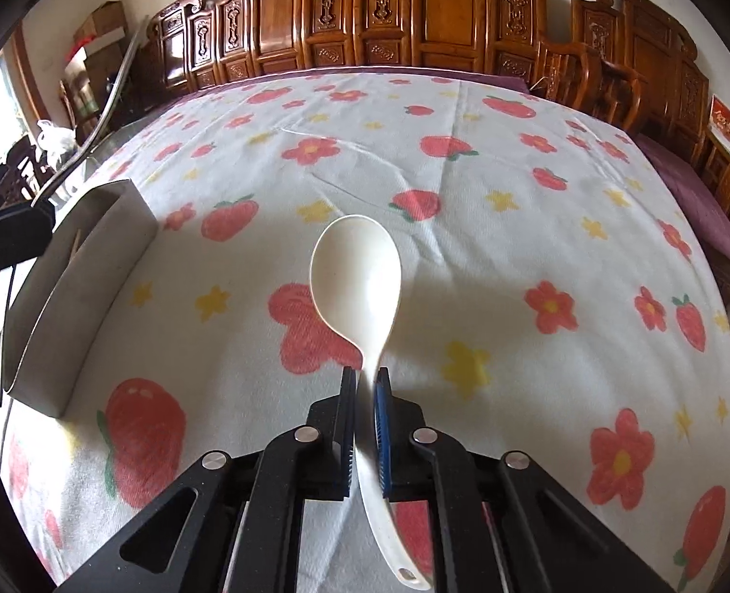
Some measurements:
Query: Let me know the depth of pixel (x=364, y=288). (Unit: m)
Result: approx. 0.133 m
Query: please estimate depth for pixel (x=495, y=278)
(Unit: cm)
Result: approx. 15.8 cm
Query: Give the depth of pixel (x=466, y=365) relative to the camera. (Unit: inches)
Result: approx. 5.2 in
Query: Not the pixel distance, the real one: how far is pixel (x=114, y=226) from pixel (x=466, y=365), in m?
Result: approx. 0.258 m
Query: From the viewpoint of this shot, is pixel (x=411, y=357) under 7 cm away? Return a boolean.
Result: false
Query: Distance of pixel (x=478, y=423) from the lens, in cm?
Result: approx. 11.6 cm
